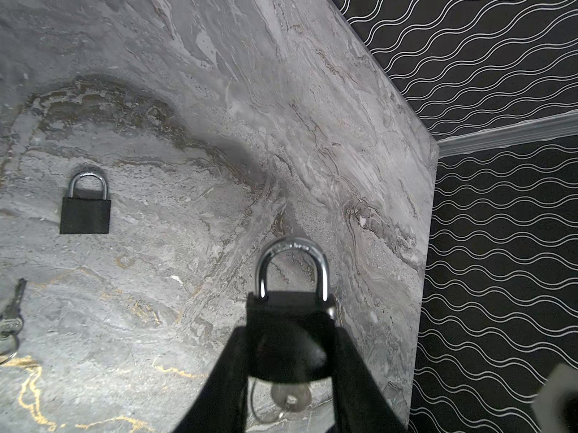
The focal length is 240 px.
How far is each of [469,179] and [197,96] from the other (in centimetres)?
71.6

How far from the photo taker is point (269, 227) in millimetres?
331

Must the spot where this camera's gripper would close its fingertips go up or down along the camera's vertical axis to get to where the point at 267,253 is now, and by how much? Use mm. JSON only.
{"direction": "up", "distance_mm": 33}

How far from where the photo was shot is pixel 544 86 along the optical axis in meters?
0.479

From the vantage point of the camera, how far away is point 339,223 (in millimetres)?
418

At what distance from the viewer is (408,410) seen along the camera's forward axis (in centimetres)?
55.8

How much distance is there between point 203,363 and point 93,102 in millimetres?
267

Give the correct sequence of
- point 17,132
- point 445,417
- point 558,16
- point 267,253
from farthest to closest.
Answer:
point 445,417, point 558,16, point 17,132, point 267,253

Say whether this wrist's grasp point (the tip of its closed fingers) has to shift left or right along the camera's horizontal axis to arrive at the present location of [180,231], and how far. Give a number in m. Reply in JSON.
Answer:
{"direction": "left", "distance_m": 0.115}

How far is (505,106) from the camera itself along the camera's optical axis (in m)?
0.547

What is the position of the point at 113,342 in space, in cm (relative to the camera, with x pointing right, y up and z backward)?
(-15.8, -10.6, -22.7)

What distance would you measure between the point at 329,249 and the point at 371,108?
284 mm

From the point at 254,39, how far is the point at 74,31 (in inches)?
7.51

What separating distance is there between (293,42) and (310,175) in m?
0.190

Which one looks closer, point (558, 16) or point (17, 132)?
point (17, 132)

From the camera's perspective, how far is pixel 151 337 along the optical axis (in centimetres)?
24.7

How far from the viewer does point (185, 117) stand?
260 mm

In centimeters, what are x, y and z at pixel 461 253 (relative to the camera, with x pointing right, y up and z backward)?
(44.0, -8.7, -62.0)

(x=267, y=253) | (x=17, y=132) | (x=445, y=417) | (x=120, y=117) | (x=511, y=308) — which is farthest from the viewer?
(x=445, y=417)

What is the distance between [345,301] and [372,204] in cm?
18.3

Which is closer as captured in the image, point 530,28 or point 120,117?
point 120,117

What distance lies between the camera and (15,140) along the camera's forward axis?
0.609 feet

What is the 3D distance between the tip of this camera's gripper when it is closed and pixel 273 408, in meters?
0.307

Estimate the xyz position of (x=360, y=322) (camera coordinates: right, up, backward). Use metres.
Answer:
(0.131, -0.180, -0.455)

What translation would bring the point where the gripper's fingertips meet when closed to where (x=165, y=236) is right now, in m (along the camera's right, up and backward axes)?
(-0.126, 0.027, -0.155)

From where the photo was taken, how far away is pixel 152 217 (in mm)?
244
